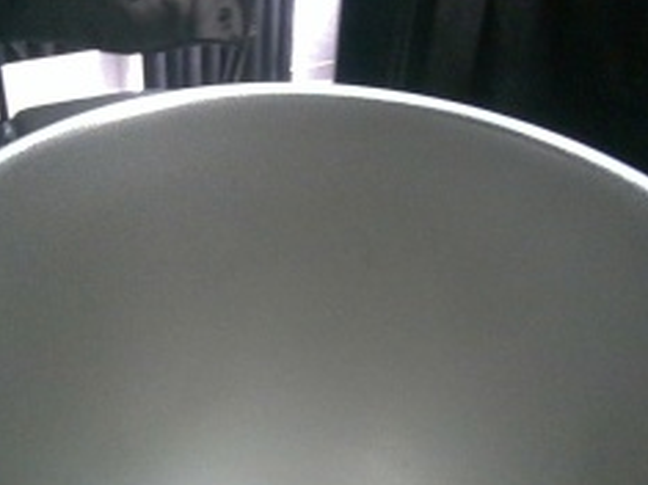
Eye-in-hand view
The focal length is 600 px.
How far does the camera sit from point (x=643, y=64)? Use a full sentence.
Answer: In this image, the depth of point (x=643, y=64) is roughly 4.1 feet.
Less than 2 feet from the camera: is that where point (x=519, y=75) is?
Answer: no
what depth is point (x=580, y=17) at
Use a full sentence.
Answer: Seen from the camera, point (x=580, y=17) lies at a depth of 4.3 feet.
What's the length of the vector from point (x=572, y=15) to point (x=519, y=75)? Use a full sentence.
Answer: Measured point to point, point (x=572, y=15) and point (x=519, y=75) are 0.5 feet apart.
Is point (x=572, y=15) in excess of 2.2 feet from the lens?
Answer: yes
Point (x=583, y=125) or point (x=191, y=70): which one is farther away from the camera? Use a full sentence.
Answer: In this photo, of point (x=583, y=125) and point (x=191, y=70), the more distant one is point (x=191, y=70).
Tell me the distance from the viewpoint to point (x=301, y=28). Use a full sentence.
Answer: Relative to the camera, point (x=301, y=28) sits at a depth of 8.0 feet.
